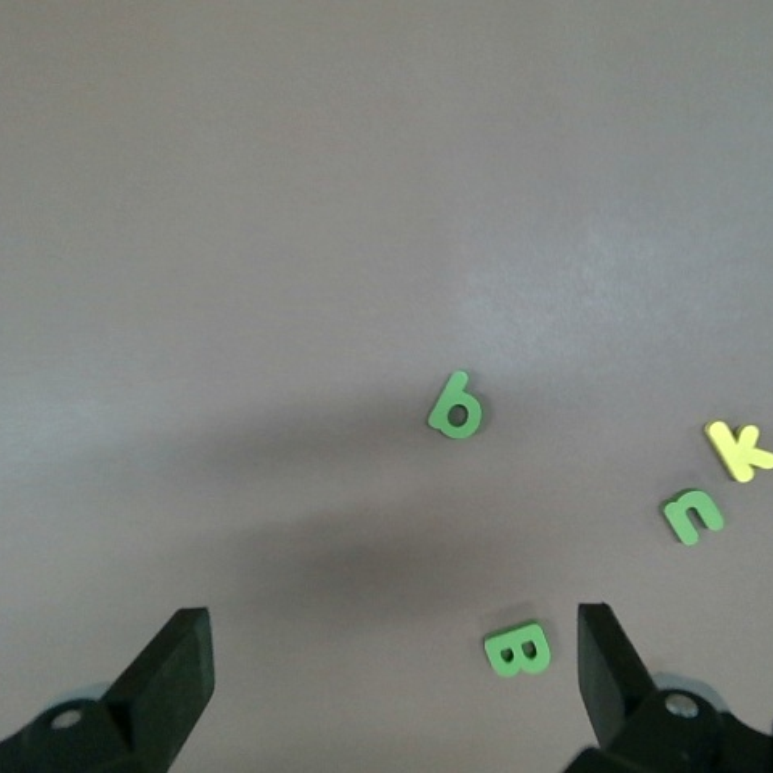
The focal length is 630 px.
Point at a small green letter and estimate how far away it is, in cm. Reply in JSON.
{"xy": [517, 648], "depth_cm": 32.1}
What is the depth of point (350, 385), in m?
0.33
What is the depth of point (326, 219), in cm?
32.5
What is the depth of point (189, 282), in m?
0.33
